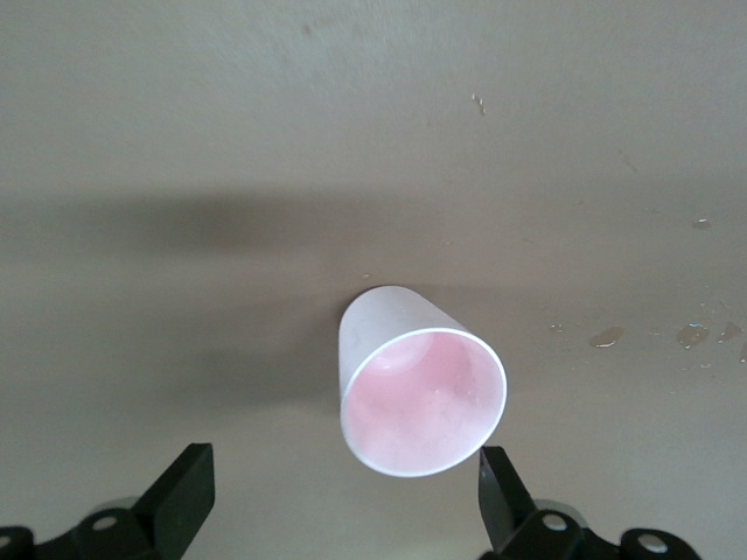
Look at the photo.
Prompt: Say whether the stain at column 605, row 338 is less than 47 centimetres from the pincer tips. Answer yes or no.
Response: Yes.

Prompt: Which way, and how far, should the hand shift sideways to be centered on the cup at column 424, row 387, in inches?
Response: Right: 1.4 inches.

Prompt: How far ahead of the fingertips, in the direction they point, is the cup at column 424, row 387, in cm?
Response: 9.1 centimetres.

